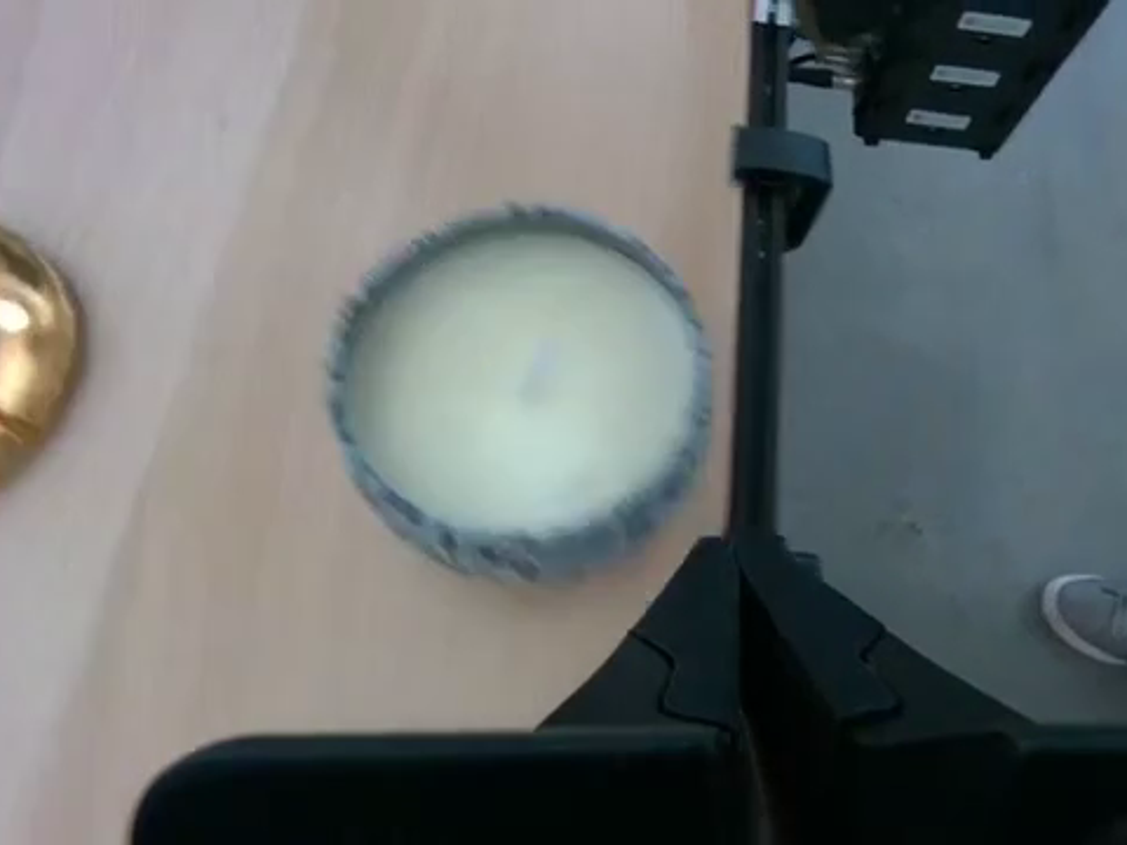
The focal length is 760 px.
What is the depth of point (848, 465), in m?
1.200
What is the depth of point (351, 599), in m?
0.139
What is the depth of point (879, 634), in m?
0.074
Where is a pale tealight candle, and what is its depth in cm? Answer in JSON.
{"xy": [522, 360], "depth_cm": 13.0}
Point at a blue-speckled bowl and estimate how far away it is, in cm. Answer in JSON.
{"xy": [555, 555], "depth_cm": 11.8}
